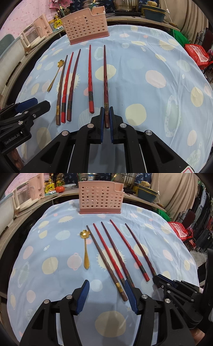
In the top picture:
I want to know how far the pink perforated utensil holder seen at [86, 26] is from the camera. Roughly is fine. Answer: 10 in
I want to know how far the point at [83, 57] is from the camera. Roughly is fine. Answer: 9 in
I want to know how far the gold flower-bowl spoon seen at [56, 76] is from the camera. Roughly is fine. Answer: 8 in
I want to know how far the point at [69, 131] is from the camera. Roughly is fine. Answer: 5 in
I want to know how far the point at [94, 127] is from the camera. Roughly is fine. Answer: 3 in
